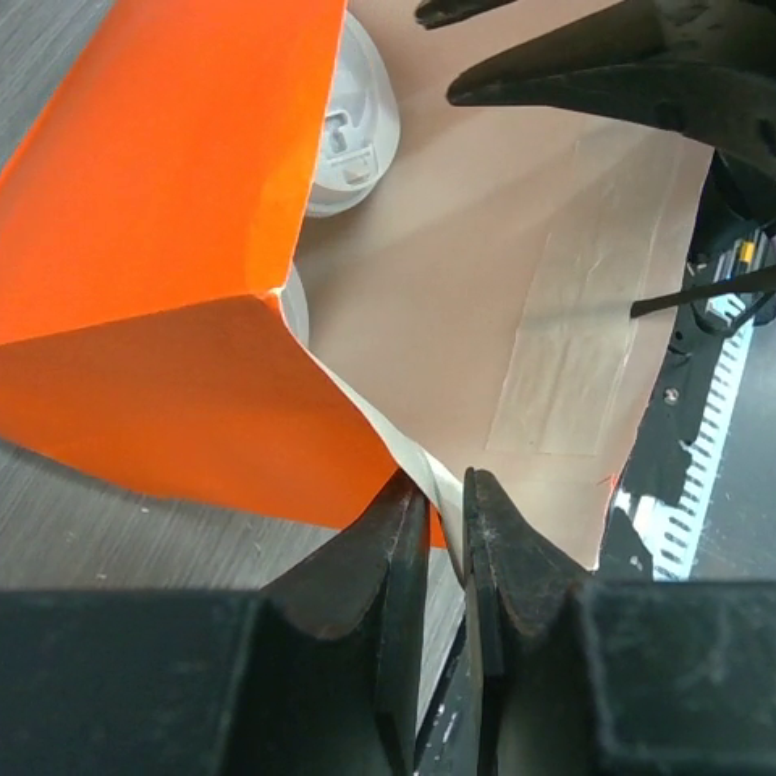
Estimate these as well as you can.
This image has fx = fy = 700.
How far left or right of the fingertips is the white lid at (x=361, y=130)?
0.035 metres to the left, more or less.
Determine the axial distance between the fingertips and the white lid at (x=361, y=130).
About 0.178 metres, forward only.
